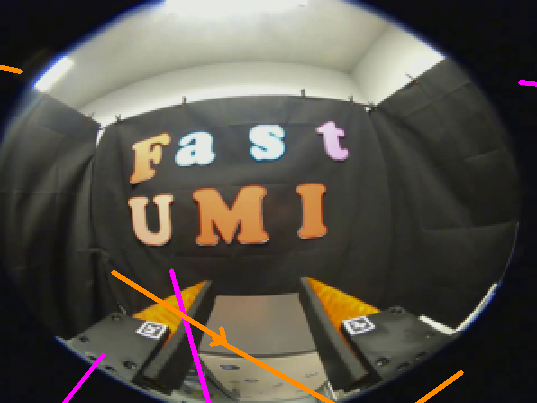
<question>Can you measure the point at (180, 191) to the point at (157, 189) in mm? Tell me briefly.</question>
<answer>Best guess: 156 millimetres.</answer>
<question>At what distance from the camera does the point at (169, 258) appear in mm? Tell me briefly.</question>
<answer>868 millimetres.</answer>
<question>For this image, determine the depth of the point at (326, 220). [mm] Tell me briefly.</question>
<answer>952 millimetres from the camera.</answer>
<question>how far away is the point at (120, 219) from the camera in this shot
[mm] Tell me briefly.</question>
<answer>Depth: 863 millimetres.</answer>
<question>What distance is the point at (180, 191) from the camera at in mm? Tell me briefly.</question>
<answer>Looks like 914 millimetres.</answer>
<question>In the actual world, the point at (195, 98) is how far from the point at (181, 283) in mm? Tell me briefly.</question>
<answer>About 1455 millimetres, straight-line.</answer>
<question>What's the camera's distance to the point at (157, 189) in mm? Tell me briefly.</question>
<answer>Looks like 904 millimetres.</answer>
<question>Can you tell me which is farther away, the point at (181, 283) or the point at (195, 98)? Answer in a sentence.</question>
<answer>It's the point at (195, 98).</answer>
